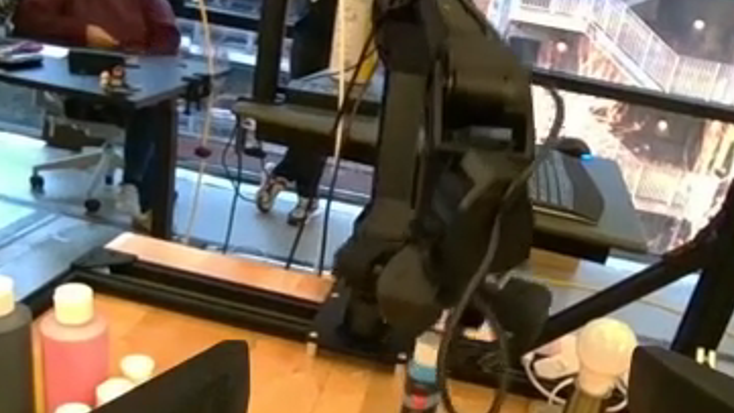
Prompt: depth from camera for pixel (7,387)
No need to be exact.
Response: approximately 51 cm

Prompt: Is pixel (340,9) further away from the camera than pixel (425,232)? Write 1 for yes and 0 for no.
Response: 1

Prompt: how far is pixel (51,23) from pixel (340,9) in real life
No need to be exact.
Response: approximately 170 cm

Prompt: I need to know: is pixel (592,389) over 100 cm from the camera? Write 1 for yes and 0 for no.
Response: 0

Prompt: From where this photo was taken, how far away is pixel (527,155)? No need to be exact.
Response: approximately 47 cm

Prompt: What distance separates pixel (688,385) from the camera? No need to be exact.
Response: approximately 9 cm

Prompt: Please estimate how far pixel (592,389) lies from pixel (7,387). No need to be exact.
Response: approximately 53 cm

